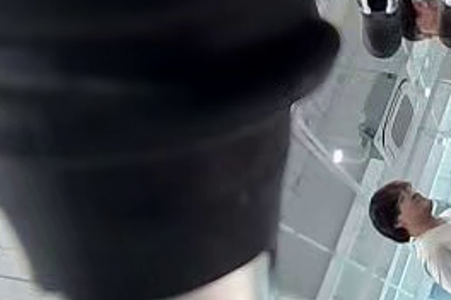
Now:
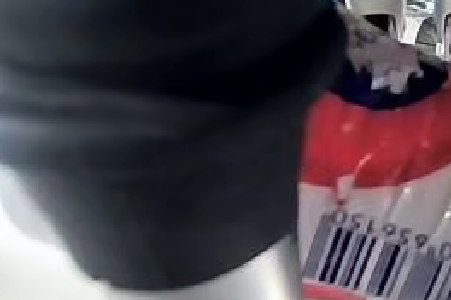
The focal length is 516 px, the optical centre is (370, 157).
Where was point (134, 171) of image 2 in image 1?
on the gripper
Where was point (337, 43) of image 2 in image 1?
on the gripper
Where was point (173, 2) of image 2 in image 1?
on the gripper
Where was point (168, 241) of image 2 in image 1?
on the gripper
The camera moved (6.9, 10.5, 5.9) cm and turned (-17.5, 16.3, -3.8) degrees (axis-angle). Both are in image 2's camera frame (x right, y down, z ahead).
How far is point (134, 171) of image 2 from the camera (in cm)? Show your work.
Same point in image 1: it moves with the camera, so can't triangulate
Depth by eye ≈ 5.7 cm
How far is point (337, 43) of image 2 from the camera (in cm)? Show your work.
Same point in image 1: it moves with the camera, so can't triangulate
Depth by eye ≈ 6.3 cm
